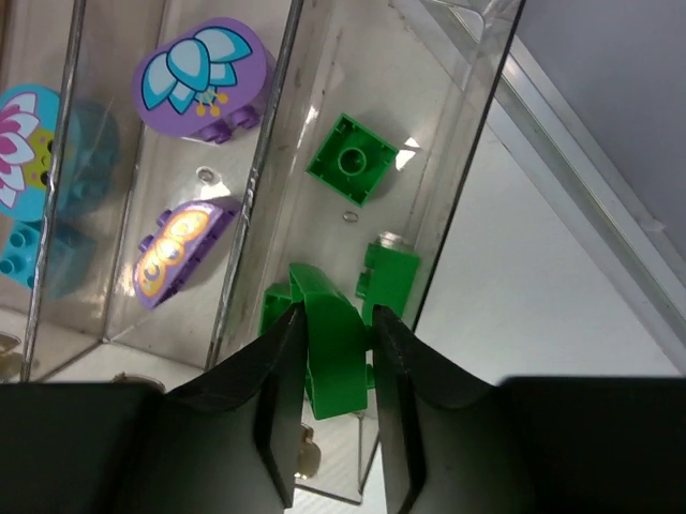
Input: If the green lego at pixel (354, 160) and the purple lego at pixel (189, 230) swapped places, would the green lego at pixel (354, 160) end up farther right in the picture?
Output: no
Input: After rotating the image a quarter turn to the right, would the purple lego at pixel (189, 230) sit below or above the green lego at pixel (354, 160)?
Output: above
